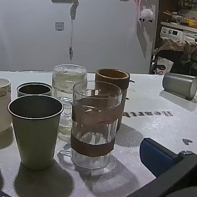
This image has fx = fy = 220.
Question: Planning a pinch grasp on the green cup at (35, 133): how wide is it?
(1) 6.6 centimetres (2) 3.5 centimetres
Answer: (1)

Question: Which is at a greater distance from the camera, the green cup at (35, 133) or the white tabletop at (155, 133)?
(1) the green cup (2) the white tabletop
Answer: (2)

